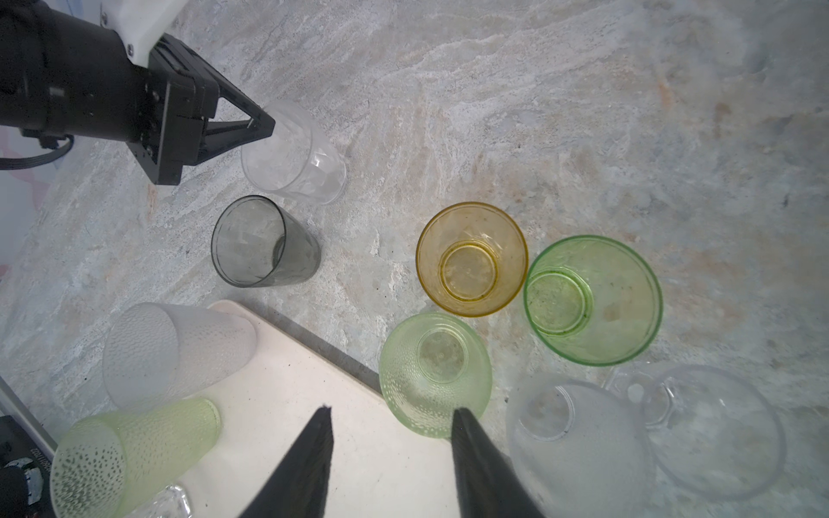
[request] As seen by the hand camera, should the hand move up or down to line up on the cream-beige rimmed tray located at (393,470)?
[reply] down
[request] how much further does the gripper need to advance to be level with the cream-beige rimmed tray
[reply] about 9.0 centimeters
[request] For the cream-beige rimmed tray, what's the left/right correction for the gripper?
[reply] right by 0.2 centimeters
